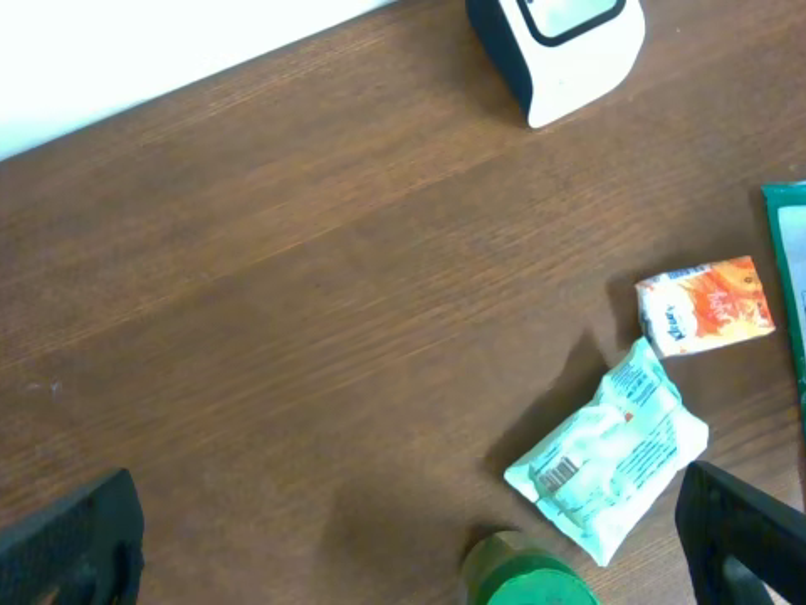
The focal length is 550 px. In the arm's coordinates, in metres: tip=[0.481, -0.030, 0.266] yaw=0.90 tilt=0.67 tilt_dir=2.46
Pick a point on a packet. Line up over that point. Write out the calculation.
Packet: at (596, 471)
Where the gripper would land: (407, 442)
Offset right in the picture ~ 0.118 m
Offset up in the picture ~ -0.016 m
Picture right, in the arm's axes = (cos(yaw), sin(yaw)) = (cos(0.90), sin(0.90)) = (0.622, 0.783)
Picture up, in the arm's axes = (-sin(yaw), cos(yaw)) = (-0.783, 0.622)
Move = offset right * picture right + offset up * picture up = 0.118 * (0.622, 0.783) + (-0.016) * (-0.783, 0.622) = (0.086, 0.082) m
Target = tip + move = (0.481, -0.030) + (0.086, 0.082) = (0.567, 0.052) m
Length of the move = sqrt(0.086**2 + 0.082**2) = 0.119 m
Lined up before moving (within 0.02 m)? 0.119 >= 0.02, so no
